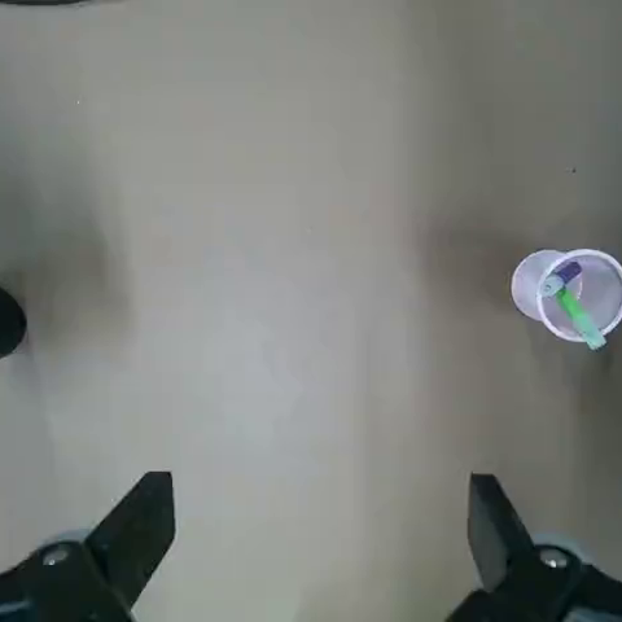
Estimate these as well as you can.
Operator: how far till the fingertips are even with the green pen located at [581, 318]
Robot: approx. 342 mm
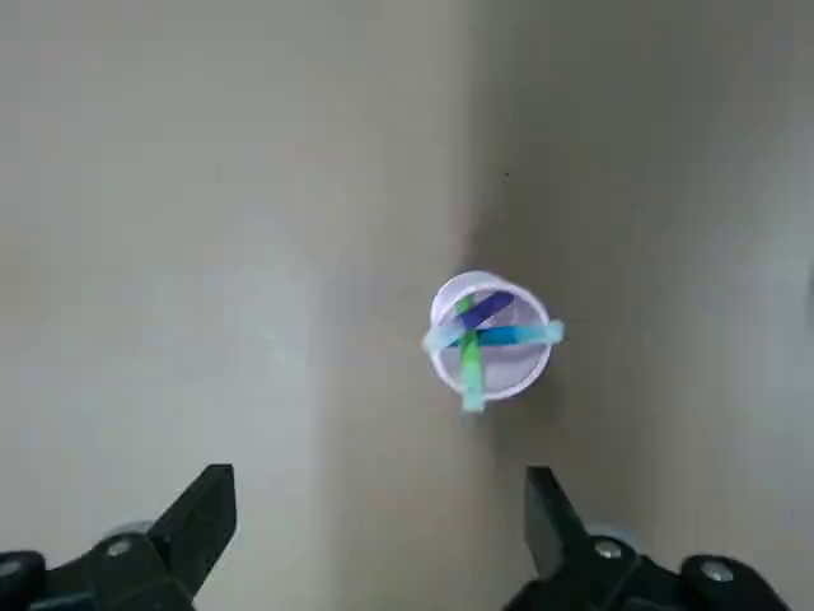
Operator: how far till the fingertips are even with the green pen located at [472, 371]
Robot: approx. 220 mm
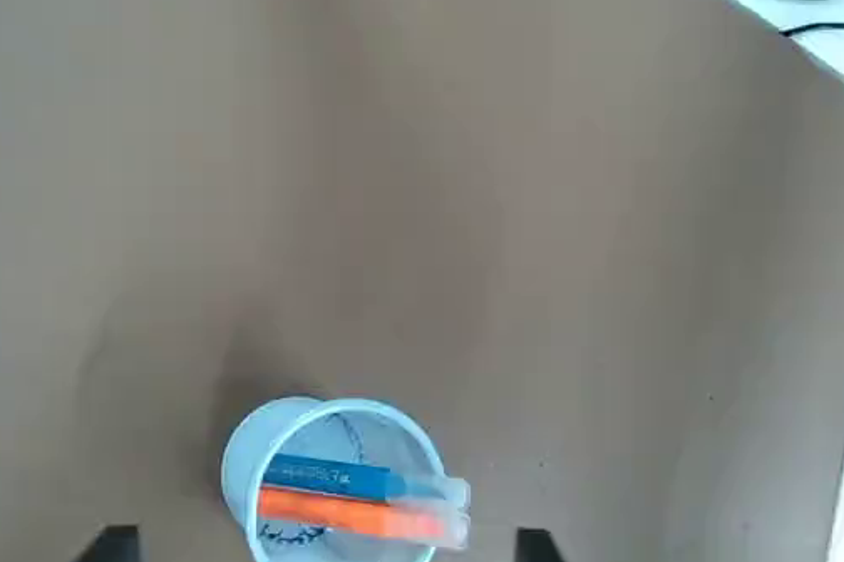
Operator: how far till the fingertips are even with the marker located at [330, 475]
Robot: approx. 133 mm
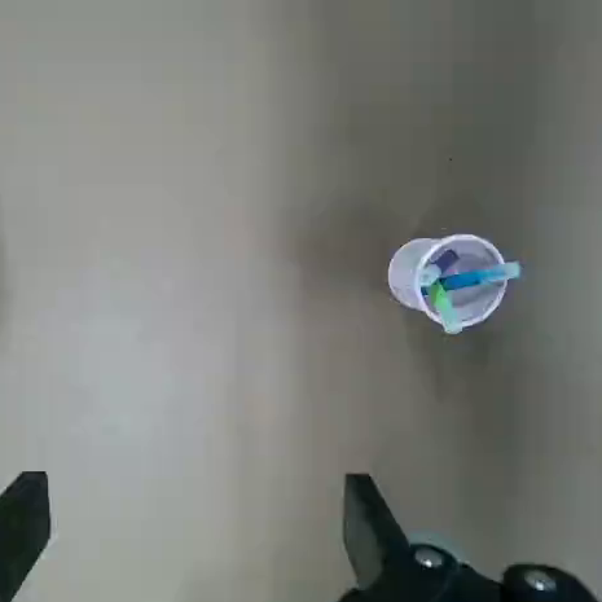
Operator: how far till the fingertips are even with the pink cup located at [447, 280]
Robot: approx. 378 mm
